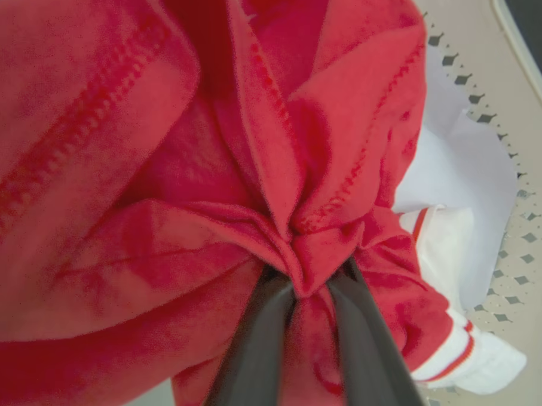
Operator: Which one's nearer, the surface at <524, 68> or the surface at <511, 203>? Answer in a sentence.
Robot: Comparing the surface at <524, 68> and the surface at <511, 203>, the smaller distance from the camera belongs to the surface at <524, 68>.
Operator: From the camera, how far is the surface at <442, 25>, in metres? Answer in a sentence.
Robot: The distance from the camera to the surface at <442, 25> is 0.128 metres.
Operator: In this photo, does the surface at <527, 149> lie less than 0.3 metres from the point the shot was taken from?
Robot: Yes.
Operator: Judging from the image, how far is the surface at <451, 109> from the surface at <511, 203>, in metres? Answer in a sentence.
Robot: The distance from the surface at <451, 109> to the surface at <511, 203> is 0.066 metres.
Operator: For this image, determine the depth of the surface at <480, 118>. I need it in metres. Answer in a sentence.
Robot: The distance between the lens and the surface at <480, 118> is 0.143 metres.
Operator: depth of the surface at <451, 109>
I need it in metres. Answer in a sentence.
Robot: Relative to the camera, the surface at <451, 109> sits at a depth of 0.152 metres.
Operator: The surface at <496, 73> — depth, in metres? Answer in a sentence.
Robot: The distance between the lens and the surface at <496, 73> is 0.125 metres.
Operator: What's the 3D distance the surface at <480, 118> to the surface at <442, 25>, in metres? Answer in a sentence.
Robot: The straight-line distance between the surface at <480, 118> and the surface at <442, 25> is 0.051 metres.
